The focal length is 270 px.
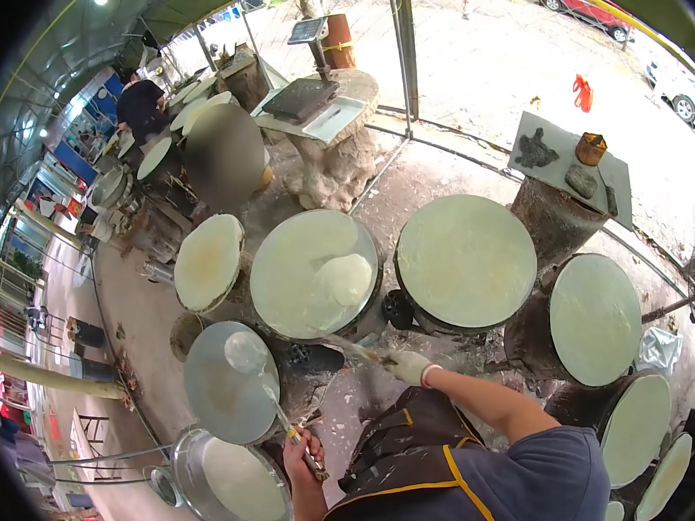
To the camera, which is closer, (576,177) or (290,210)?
(576,177)

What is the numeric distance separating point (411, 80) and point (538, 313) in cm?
204.3

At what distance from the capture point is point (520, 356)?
2.626 ft

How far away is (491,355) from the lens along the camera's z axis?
1.261 m

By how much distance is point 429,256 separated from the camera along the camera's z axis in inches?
26.72

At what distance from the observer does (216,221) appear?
0.952 m

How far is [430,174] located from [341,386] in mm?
1549

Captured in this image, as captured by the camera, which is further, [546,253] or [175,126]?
[175,126]

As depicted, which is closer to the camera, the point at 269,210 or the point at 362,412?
the point at 362,412

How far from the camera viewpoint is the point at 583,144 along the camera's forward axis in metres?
0.539

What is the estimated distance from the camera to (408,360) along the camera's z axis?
21.60 inches

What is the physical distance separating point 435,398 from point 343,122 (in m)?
1.172

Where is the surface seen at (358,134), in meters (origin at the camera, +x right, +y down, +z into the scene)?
(0.056, -0.761, 1.489)

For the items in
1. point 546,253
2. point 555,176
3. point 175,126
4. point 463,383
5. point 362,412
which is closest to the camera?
point 463,383

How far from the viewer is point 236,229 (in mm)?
899

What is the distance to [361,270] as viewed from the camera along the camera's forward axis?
71.2 cm

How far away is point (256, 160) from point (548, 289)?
1942 mm

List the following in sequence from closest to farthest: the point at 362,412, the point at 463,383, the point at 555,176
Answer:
the point at 463,383 < the point at 555,176 < the point at 362,412

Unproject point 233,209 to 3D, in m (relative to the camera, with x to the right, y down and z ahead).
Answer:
(-1.011, -0.452, 2.185)

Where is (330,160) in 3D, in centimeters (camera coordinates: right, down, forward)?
(-10.9, -60.6, 153.6)

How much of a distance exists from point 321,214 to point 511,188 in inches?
61.12

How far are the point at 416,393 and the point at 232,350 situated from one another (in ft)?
1.698

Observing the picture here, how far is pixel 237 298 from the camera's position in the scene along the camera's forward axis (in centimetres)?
103.8
